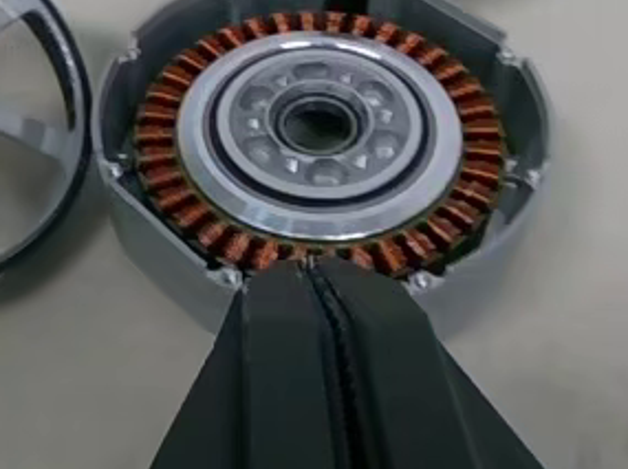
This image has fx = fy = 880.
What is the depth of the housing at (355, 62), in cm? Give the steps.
True span: about 8.8 cm
Opposite edges: (116, 60), (530, 64)
Span in pixels = sqrt((530 - 116)^2 + (64 - 60)^2) = 414 px
Distance from the camera = focal length * true span / span in pixels = 880 * 8.8 / 414 = 18.7 cm
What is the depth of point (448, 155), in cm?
17.4
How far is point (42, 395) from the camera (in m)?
0.17
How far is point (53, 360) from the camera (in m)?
0.17
